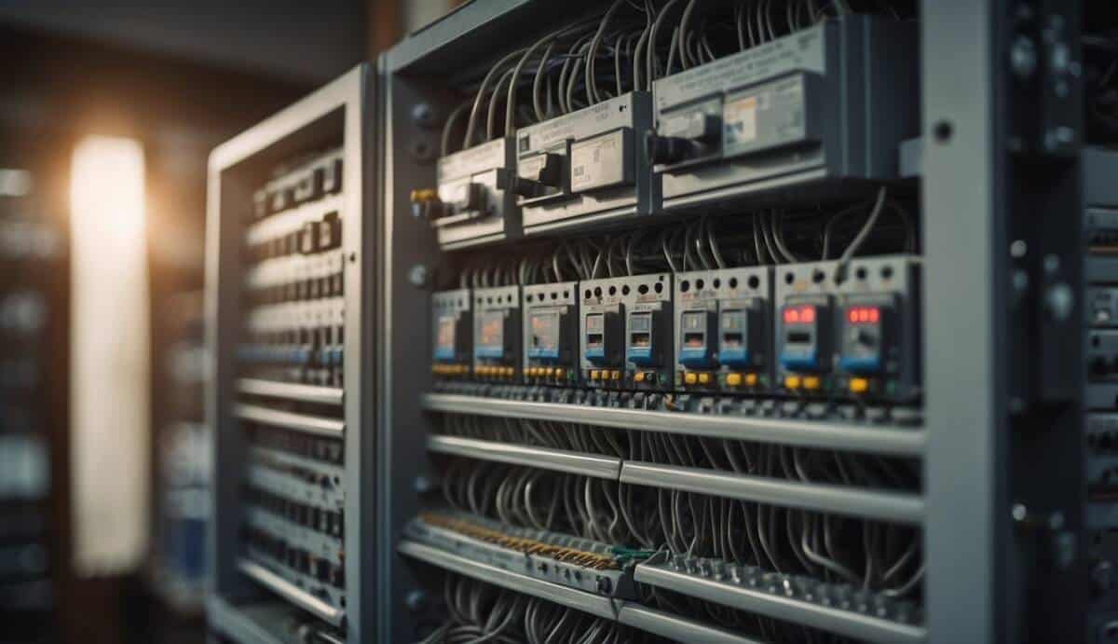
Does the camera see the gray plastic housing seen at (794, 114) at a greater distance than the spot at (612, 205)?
No.

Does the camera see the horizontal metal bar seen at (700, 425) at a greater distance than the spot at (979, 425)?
Yes.

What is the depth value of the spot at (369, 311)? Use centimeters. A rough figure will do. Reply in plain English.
Looks like 136 cm.

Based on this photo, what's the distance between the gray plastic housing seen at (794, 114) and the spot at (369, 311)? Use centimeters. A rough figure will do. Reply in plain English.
roughly 58 cm

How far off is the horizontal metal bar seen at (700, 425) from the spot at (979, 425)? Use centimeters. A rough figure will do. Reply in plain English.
It's about 24 cm.

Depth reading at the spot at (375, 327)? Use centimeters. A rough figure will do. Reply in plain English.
137 cm.

